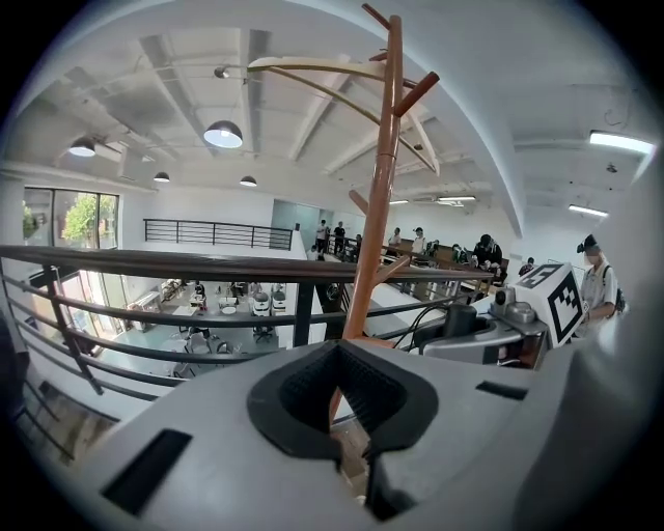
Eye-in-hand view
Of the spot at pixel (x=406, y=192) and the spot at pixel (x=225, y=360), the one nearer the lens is the spot at pixel (x=225, y=360).
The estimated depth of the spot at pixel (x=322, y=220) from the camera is 6.32 meters.
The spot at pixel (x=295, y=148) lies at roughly 4.16 meters from the camera.
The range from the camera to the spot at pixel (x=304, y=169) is 5.26 meters.
